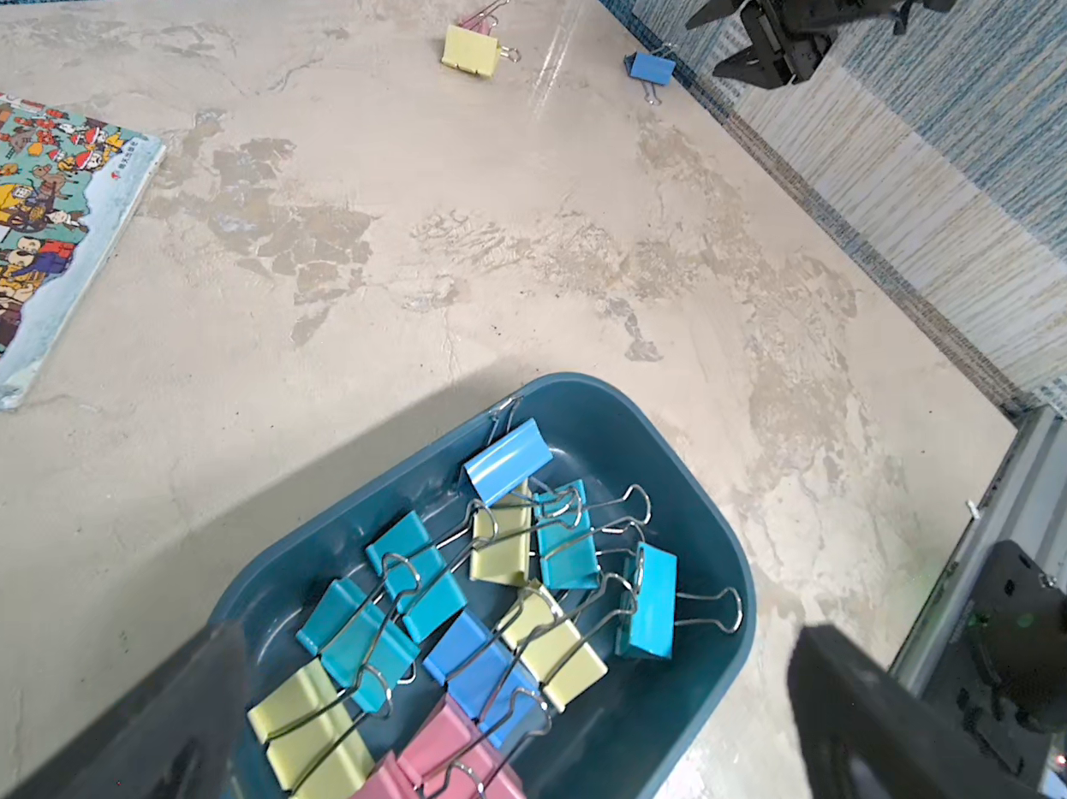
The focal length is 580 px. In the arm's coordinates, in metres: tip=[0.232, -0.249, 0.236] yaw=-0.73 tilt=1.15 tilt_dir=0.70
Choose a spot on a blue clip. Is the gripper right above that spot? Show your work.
Blue clip: at (497, 470)
Where the gripper would land: (374, 746)
Error right in the picture ~ 0.044 m
Error up in the picture ~ 0.114 m
Picture right, in the arm's axes = (cos(yaw), sin(yaw)) = (cos(-0.73), sin(-0.73)) = (0.745, -0.667)
Picture up, in the arm's axes = (-sin(yaw), cos(yaw)) = (0.667, 0.745)
Move = error right * picture right + error up * picture up = 0.044 * (0.745, -0.667) + 0.114 * (0.667, 0.745) = (0.109, 0.056) m
Goal = tip + move = (0.232, -0.249) + (0.109, 0.056) = (0.341, -0.193) m
Distance to move = sqrt(0.109**2 + 0.056**2) = 0.123 m
Lined up (within 0.02 m)? 0.123 >= 0.02, so no
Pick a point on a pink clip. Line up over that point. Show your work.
Pink clip: at (446, 737)
Where the gripper would land: (374, 746)
Error right in the picture ~ 0.028 m
Error up in the picture ~ 0.003 m
Picture right, in the arm's axes = (cos(yaw), sin(yaw)) = (cos(-0.73), sin(-0.73)) = (0.745, -0.667)
Picture up, in the arm's axes = (-sin(yaw), cos(yaw)) = (0.667, 0.745)
Move = error right * picture right + error up * picture up = 0.028 * (0.745, -0.667) + 0.003 * (0.667, 0.745) = (0.023, -0.016) m
Goal = tip + move = (0.232, -0.249) + (0.023, -0.016) = (0.255, -0.265) m
Distance to move = sqrt(0.023**2 + (-0.016)**2) = 0.028 m
Lined up before moving (within 0.02 m)? 0.028 >= 0.02, so no
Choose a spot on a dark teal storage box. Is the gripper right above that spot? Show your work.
Dark teal storage box: at (594, 770)
Where the gripper would land: (374, 746)
Error right in the picture ~ 0.100 m
Error up in the picture ~ -0.008 m
Picture right, in the arm's axes = (cos(yaw), sin(yaw)) = (cos(-0.73), sin(-0.73)) = (0.745, -0.667)
Picture up, in the arm's axes = (-sin(yaw), cos(yaw)) = (0.667, 0.745)
Move = error right * picture right + error up * picture up = 0.100 * (0.745, -0.667) + (-0.008) * (0.667, 0.745) = (0.069, -0.073) m
Goal = tip + move = (0.232, -0.249) + (0.069, -0.073) = (0.301, -0.322) m
Distance to move = sqrt(0.069**2 + (-0.073)**2) = 0.100 m
Lined up (within 0.02 m)? 0.100 >= 0.02, so no
